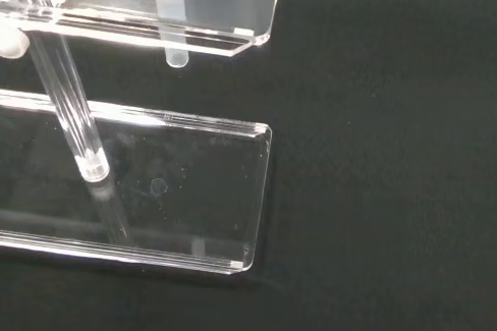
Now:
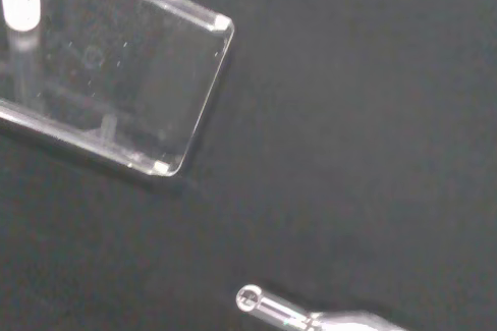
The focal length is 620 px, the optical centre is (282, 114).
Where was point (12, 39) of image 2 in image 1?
[92, 191]
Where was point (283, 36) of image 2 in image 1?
[316, 123]
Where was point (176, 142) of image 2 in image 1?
[245, 238]
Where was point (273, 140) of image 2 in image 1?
[331, 215]
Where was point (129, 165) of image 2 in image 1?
[210, 271]
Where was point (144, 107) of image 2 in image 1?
[210, 217]
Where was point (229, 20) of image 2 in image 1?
[266, 125]
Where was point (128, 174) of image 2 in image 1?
[212, 279]
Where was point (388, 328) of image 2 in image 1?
out of view
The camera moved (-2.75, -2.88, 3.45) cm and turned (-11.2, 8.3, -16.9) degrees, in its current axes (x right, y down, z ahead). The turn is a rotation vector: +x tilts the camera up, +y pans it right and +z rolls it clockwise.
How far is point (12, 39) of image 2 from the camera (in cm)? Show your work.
Match in image 1: (92, 191)
Lens distortion: small
Without the rotation = (92, 191) rotated by (11.2, -8.3, 16.9) degrees = (-9, -4)
Parallax in y = -4 - 39 = -43 px
Pixels from centre = -4 - 114 = -118 px
Depth = (focal length * move down - pixels from centre * move ahead) / parallax = (620 * (-2.88) - (-118) * 3.45) / (-43) = (-1785.6 - (-407.1)) / (-43) = -1378.5 / (-43) = 32.1 cm
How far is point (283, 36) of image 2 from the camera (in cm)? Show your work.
Match in image 1: (316, 123)
Lens distortion: small
Without the rotation = (316, 123) rotated by (11.2, -8.3, 16.9) degrees = (241, -2)
Parallax in x = 241 - 283 = -42 px
Pixels from centre = 241 - 282 = -41 px
Depth = (focal length * move right - pixels from centre * move ahead) / parallax = (620 * (-2.75) - (-41) * 3.45) / (-42) = (-1705 - (-141.45)) / (-42) = -1563.55 / (-42) = 37.2 cm
